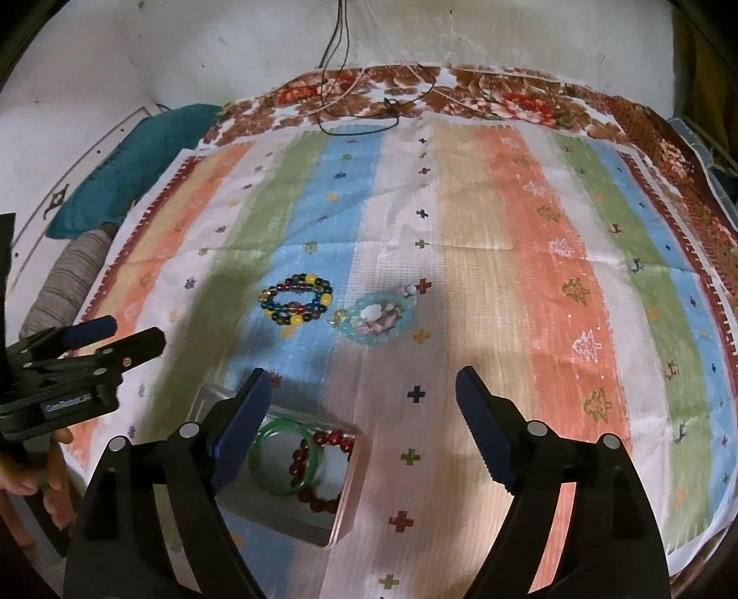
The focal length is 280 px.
Along the viewing direction, how far away is the spot at (445, 525) (inches)? Format: JSON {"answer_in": 6.6}
Which of the spot at (356, 315) and the spot at (404, 506) is at the greater distance from the camera? Format: JSON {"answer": "spot at (356, 315)"}
What's the camera-distance offset of the spot at (215, 356) beyond the spot at (494, 484) (inches)? Format: JSON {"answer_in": 4.3}
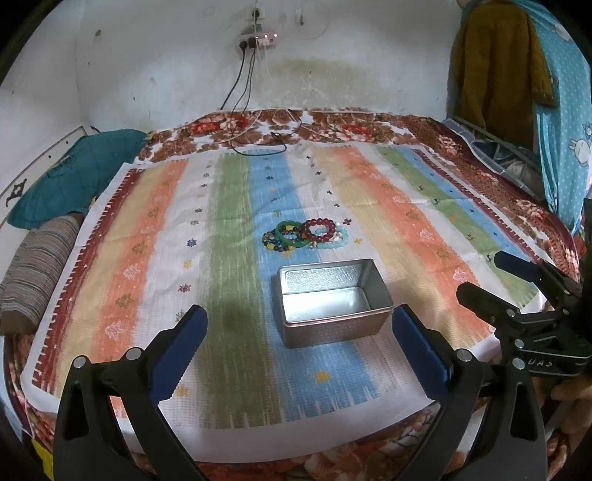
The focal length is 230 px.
Along the viewing direction, how far away is the spot at (468, 148) (inches)? Format: JSON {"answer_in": 36.4}
Which of the spot at (332, 330) and the spot at (205, 231) is at the greater distance from the camera? Format: JSON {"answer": "spot at (205, 231)"}
What's the camera-distance offset of the spot at (428, 206) beyond the spot at (336, 291) (inches)? Format: JSON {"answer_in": 8.2}
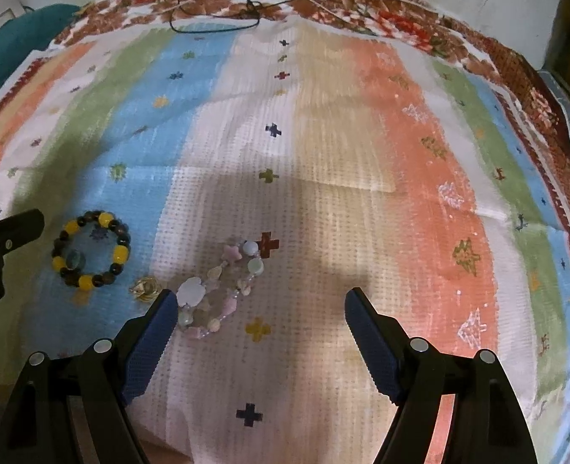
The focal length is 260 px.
Along the viewing direction, how far away is the spot at (256, 174) (inches)? Format: JSON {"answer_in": 8.2}
Which of the spot at (363, 304) and the spot at (432, 255) is at the greater distance from the camera? Format: JSON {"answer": "spot at (432, 255)"}
What's the camera-distance offset of the spot at (207, 201) beyond the spot at (254, 440) (inches)? Format: JSON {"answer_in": 2.8}
